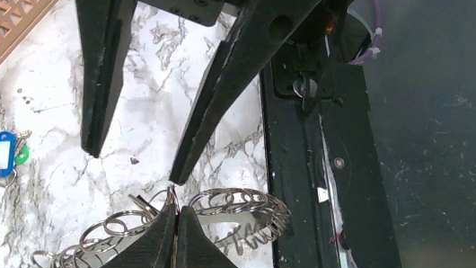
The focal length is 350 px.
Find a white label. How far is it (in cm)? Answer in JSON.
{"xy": [1, 147], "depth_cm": 35.2}
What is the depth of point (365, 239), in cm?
35.0
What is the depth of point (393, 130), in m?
0.403
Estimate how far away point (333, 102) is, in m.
0.411
